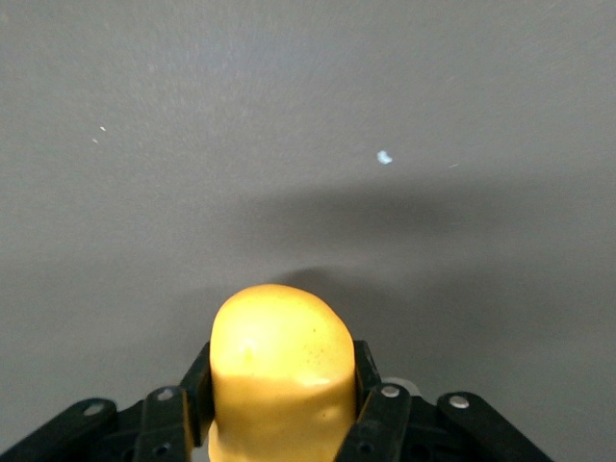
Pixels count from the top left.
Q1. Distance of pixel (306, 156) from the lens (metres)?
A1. Roughly 0.179 m from the viewpoint.

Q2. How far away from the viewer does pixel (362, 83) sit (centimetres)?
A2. Maybe 17.2 cm.

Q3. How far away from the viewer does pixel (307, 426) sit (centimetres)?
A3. That's 12.2 cm.

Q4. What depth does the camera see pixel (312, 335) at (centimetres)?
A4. 12.8 cm, roughly.

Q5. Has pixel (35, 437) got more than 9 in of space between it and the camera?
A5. nope

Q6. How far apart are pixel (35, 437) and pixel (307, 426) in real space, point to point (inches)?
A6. The distance is about 3.0 in.

